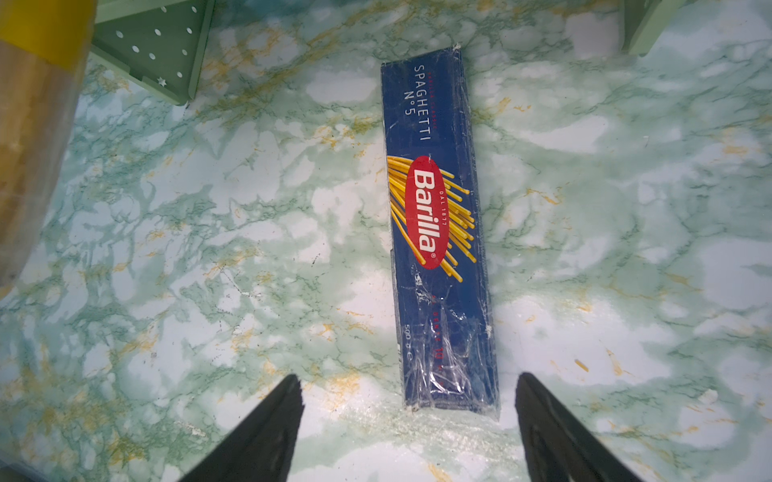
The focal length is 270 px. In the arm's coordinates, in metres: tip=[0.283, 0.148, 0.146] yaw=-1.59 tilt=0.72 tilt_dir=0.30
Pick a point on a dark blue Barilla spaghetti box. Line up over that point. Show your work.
Dark blue Barilla spaghetti box: at (438, 255)
Going straight down, the gripper lands at: (441, 341)
Offset right in the picture ≈ 0.000 m
Offset up in the picture ≈ 0.056 m
Picture right, in the arm's axes = (cos(yaw), sin(yaw)) = (cos(-1.59), sin(-1.59)) = (-0.019, -1.000)
Picture up, in the arm's axes = (-sin(yaw), cos(yaw)) = (1.000, -0.019)
Move = offset right × picture right + offset up × picture up = 0.000 × (-0.019, -1.000) + 0.056 × (1.000, -0.019) = (0.056, -0.001) m
New position = tip + move = (0.283, 0.148) + (0.056, -0.001) = (0.339, 0.147) m
Length of the move = √(0.056² + (-0.001)²) = 0.056 m
Lined up already (within 0.02 m)? 0.056 ≥ 0.02, so no
